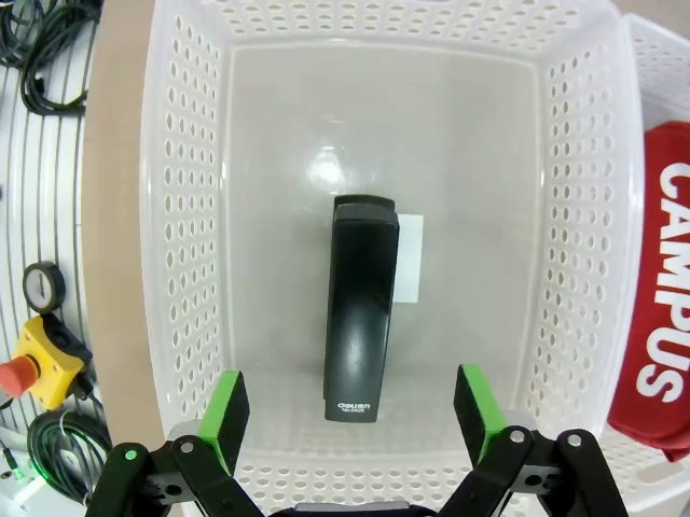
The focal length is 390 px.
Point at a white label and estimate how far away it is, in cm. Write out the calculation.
Position in the image: (410, 259)
Edges: (405, 302), (411, 214)
Span in the image = √((411 − 405)² + (302 − 214)²) = 88 px
True span ≈ 5.0 cm
Distance from the camera = focal length × true span ÷ span in the image = 390 × 5.0 ÷ 88 = 22.2 cm
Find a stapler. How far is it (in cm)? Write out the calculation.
Position in the image: (360, 306)
Edges: (328, 306), (390, 310)
Span in the image = √((390 − 328)² + (310 − 306)²) = 62 px
True span ≈ 2.8 cm
Distance from the camera = focal length × true span ÷ span in the image = 390 × 2.8 ÷ 62 = 17.6 cm
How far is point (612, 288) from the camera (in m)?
0.15
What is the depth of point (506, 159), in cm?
20.9
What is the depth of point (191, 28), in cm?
15.1
